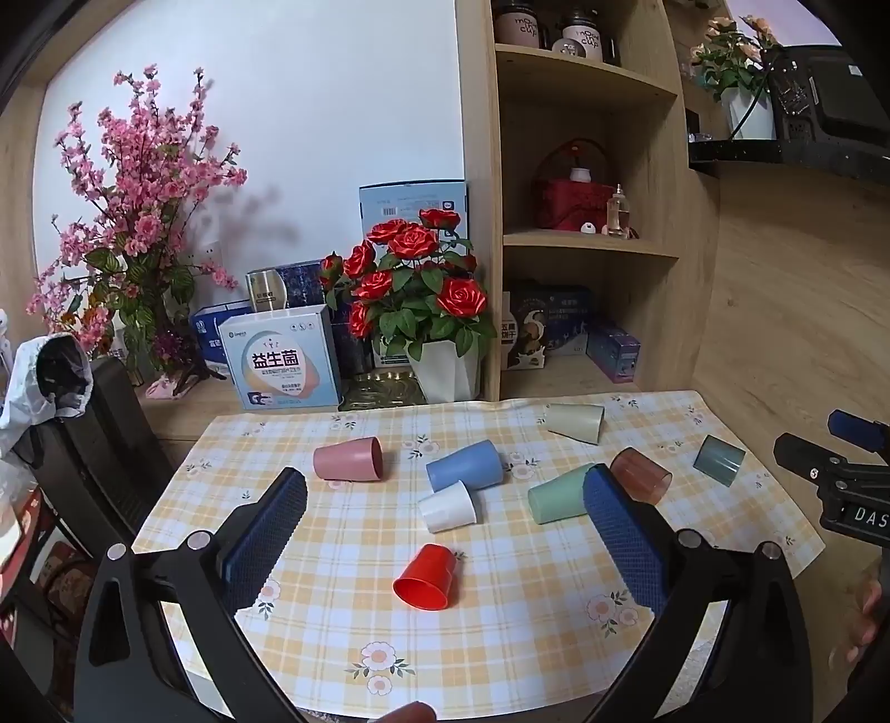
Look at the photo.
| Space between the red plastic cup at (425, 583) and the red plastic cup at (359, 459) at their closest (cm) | 16.5 |
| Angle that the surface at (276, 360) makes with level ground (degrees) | 89 |
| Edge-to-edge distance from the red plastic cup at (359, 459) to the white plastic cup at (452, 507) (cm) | 10.1 |
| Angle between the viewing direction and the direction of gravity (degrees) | 64 |
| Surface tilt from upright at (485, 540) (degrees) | 90 |
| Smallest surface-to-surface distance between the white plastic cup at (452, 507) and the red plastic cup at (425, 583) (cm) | 4.8 |
